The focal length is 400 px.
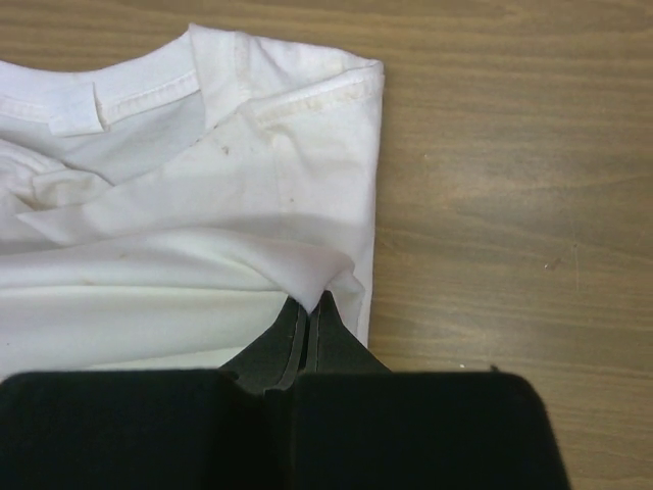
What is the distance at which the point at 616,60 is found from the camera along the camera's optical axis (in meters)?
0.19

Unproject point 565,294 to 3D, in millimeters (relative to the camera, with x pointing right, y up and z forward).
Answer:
(130, -26, 218)

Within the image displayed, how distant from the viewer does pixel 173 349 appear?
0.17 m

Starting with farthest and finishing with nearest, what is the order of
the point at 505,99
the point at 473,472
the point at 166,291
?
the point at 505,99 → the point at 166,291 → the point at 473,472

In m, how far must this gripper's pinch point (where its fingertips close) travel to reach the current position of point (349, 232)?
0.06

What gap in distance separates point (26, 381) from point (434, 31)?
0.717 ft

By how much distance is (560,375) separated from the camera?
0.23 m

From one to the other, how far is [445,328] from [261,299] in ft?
0.38

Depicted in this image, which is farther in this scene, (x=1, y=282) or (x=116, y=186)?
(x=116, y=186)

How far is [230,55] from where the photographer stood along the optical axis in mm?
199

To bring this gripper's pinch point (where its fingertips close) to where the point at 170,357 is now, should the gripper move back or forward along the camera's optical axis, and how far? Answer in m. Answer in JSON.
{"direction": "forward", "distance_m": 0.031}

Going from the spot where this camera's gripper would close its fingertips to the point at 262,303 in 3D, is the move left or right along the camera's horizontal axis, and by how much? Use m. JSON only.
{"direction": "left", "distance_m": 0.021}

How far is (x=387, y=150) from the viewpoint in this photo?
0.696ft

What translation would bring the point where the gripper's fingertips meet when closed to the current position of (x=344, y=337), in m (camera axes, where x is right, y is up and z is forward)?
(0.010, -0.003, -0.050)

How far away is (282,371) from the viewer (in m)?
0.08

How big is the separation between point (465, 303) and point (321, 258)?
0.11 meters

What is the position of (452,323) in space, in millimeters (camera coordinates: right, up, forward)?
(70, -43, 227)

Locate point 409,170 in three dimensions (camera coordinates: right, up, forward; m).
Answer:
(0.043, 0.040, 0.213)

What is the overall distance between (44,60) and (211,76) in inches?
3.95

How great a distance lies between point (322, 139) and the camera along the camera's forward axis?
0.657 feet

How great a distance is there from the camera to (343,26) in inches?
7.96

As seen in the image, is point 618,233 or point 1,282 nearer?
point 1,282

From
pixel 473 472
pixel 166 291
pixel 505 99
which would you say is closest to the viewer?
pixel 473 472

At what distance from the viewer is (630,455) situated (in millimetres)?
232

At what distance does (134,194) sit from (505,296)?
0.21m

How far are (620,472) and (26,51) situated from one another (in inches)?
16.44
